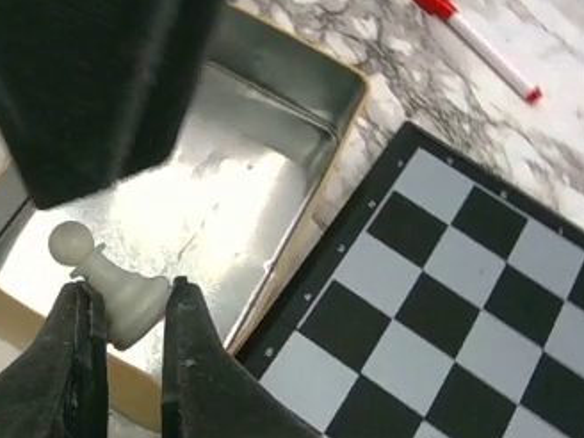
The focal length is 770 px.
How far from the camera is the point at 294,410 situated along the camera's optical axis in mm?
322

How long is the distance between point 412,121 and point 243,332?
154 millimetres

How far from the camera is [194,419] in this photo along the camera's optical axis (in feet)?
0.267

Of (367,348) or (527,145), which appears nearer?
(367,348)

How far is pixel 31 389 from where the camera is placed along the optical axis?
88 mm

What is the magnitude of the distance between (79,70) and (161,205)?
265mm

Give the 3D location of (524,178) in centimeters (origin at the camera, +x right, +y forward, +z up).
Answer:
(12.3, 44.4, 2.2)

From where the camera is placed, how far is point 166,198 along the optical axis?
37.0 cm

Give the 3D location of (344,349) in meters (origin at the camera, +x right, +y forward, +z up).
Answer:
(0.021, 0.342, -0.056)

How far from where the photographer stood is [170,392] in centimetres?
9.0

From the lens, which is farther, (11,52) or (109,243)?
(109,243)

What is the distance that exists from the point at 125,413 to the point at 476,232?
32.6 cm

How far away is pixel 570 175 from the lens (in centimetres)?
45.6

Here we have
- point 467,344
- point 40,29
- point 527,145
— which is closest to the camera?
point 40,29

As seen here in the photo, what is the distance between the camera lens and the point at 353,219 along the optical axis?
1.242ft

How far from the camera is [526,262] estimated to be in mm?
394

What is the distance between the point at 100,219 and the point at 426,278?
15.4cm

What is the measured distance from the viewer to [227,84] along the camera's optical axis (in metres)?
0.415

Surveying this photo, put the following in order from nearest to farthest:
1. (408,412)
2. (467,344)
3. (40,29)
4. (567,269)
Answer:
(40,29)
(408,412)
(467,344)
(567,269)

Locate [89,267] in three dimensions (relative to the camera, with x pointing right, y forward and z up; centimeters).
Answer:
(-3.7, 13.6, -0.9)

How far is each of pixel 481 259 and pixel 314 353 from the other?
4.00 inches

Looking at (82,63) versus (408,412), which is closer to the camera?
(82,63)
